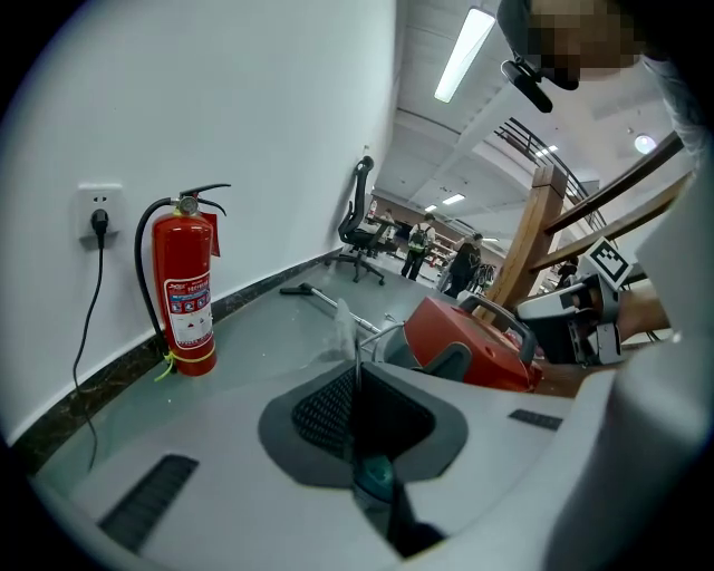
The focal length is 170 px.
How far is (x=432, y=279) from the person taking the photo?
4.791 metres

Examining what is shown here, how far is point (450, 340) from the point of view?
0.171m

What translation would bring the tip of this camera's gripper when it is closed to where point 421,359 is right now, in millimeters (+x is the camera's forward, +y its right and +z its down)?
(82, 74, 44)

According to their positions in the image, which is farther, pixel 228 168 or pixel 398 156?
pixel 398 156

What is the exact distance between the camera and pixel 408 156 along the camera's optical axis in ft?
10.949

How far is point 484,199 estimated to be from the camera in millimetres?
3428

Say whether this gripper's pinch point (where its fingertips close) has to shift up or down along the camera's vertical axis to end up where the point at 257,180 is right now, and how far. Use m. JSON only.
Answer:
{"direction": "up", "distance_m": 0.400}

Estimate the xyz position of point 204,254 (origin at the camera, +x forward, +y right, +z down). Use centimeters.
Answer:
(27.5, -31.2, -5.6)

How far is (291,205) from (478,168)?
3.803 metres

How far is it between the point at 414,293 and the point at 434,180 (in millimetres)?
3635

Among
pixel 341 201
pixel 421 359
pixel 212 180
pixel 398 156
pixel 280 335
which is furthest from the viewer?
pixel 398 156

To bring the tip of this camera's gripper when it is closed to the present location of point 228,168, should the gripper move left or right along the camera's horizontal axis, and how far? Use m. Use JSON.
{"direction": "left", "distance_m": 0.358}

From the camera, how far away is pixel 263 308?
2.356 ft

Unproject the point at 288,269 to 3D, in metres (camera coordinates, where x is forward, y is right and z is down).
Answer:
(1.006, -0.423, -0.080)

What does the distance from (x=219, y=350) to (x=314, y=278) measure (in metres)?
0.893

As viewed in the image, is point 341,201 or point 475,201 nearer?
point 341,201

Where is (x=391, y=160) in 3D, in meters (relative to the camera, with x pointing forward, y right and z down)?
(3.792, 0.923, -3.217)

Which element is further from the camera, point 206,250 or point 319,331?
point 319,331

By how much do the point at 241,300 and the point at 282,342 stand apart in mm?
264

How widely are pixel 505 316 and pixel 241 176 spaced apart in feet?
2.323

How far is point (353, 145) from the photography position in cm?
112.9

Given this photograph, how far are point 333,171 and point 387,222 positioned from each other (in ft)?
2.066

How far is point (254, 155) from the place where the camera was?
0.401 m

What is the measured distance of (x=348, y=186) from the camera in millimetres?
1528

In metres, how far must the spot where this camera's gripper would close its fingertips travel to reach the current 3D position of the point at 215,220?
0.417

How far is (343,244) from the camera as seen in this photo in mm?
2513

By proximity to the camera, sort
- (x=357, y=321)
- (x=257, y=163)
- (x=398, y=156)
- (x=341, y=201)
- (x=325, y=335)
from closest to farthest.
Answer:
(x=257, y=163), (x=325, y=335), (x=357, y=321), (x=341, y=201), (x=398, y=156)
